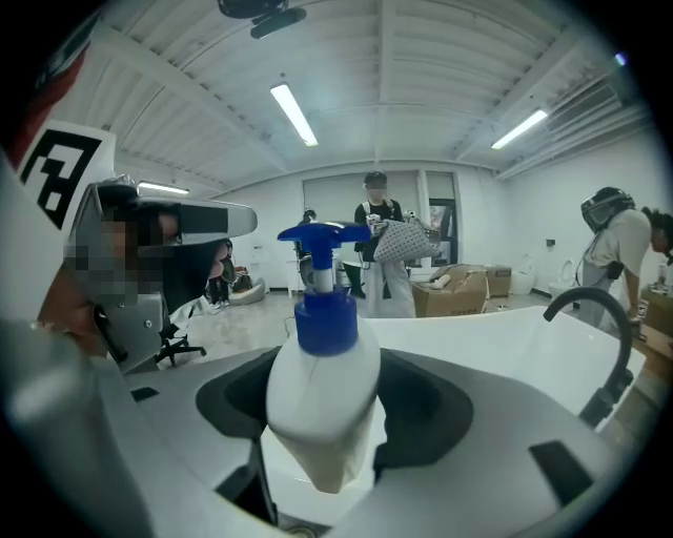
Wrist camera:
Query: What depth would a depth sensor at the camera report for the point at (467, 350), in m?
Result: 0.45 meters
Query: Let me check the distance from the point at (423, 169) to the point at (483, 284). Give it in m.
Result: 2.63 meters
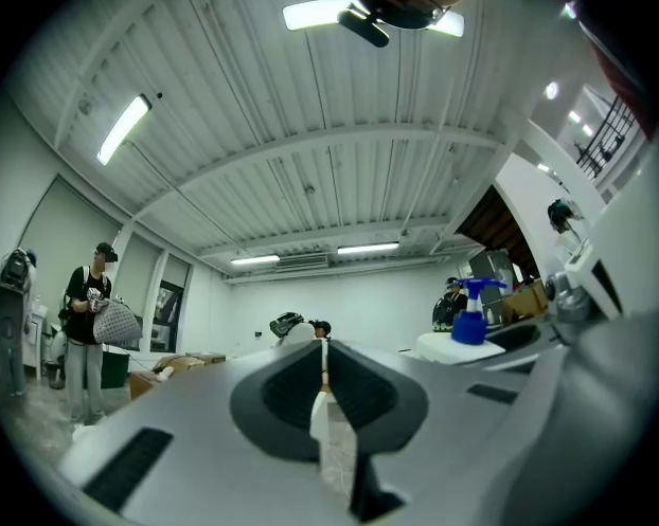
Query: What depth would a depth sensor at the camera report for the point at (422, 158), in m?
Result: 1.58 meters
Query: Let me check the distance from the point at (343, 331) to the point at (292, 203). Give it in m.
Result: 2.89 meters
